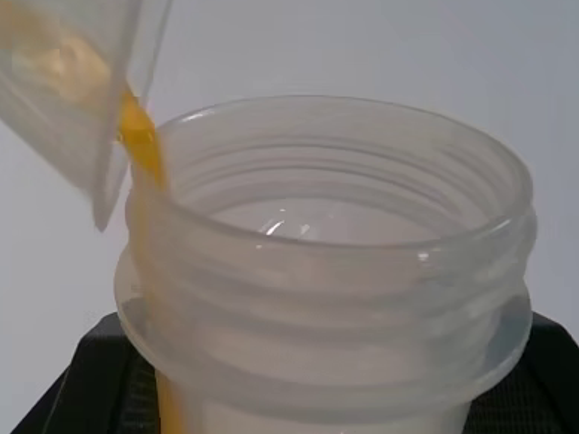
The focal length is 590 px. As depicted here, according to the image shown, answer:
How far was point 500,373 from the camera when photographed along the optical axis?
0.247 ft

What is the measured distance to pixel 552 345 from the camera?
0.075 m

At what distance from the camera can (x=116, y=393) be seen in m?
0.064

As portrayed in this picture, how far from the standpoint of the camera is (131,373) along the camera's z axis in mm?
67

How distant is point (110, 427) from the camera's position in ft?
0.197

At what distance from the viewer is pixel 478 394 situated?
7.7cm

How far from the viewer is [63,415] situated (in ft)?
0.200
